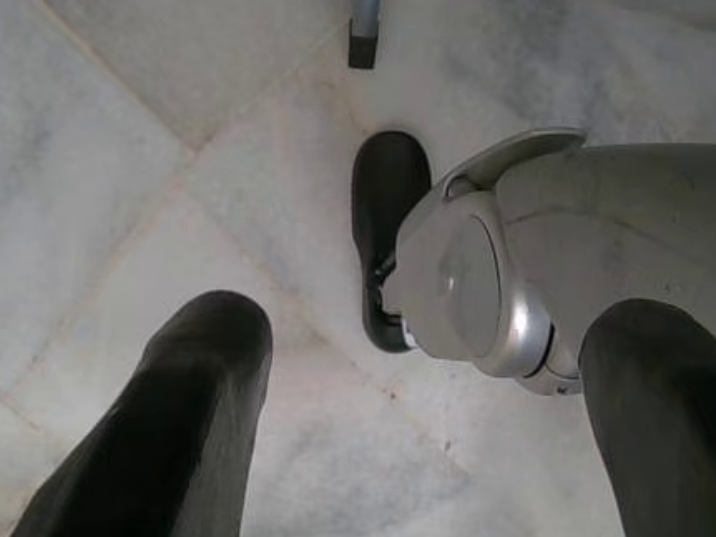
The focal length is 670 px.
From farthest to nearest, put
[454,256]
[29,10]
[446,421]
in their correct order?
1. [446,421]
2. [29,10]
3. [454,256]

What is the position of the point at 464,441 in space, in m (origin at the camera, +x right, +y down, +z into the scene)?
(0.102, 0.168, 0.638)

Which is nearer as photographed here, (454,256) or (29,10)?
(454,256)

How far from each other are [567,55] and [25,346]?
1.777ft

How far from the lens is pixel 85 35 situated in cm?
55.8

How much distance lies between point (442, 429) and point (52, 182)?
0.413 m

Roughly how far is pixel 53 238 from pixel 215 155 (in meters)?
0.157

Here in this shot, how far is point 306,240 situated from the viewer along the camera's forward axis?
0.598 metres

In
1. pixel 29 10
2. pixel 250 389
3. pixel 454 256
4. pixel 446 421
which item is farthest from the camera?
pixel 446 421

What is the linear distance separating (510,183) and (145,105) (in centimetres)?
40.4

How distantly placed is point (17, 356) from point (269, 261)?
243mm

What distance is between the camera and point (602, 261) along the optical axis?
0.193 meters

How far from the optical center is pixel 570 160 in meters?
0.225

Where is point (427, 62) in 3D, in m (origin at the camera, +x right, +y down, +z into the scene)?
(0.059, -0.174, 0.579)

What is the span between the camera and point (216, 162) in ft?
1.909

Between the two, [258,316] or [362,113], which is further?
[362,113]

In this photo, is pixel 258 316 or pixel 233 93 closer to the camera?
pixel 258 316

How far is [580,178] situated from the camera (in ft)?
0.698

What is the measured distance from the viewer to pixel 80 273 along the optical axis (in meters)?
0.593

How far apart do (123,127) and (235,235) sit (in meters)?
0.127

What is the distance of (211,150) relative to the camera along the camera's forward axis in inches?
22.83

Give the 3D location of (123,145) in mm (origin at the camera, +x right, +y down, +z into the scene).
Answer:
(-197, -102, 575)

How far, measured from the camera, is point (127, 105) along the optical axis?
0.570 metres
